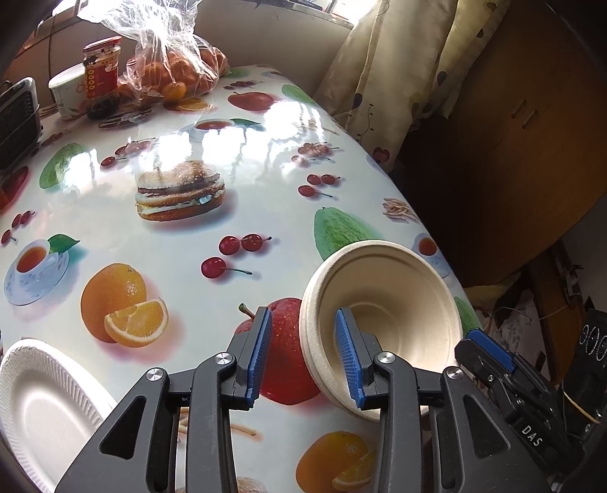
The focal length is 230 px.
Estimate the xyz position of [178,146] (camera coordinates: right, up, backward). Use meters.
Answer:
(-0.151, 0.133, -0.234)

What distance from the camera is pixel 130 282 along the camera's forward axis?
0.147 metres

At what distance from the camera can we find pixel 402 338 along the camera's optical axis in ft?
0.560

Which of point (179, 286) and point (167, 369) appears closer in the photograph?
point (167, 369)

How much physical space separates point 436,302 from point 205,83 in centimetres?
44.1

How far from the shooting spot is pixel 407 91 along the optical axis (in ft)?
1.287

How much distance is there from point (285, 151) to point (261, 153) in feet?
0.112

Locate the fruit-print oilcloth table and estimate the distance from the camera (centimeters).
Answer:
(242, 159), 25.5 centimeters

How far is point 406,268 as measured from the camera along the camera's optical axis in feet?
0.551

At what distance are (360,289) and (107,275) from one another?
8.07 inches

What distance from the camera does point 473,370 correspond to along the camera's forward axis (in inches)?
4.69

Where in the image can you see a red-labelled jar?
[102,72]

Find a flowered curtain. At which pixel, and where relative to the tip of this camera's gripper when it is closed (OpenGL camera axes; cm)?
[383,76], offset (18.2, 43.2, -25.3)

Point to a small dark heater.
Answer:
(19, 117)

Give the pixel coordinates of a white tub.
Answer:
(70, 90)

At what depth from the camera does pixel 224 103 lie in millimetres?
315

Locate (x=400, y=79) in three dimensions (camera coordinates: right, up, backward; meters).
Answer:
(0.218, 0.391, -0.377)

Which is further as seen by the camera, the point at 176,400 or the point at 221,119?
the point at 221,119

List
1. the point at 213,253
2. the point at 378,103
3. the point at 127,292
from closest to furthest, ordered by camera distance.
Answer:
the point at 127,292 → the point at 213,253 → the point at 378,103

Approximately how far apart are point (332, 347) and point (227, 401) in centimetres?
10.1

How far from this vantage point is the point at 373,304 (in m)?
0.180

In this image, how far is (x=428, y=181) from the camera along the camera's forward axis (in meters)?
0.823
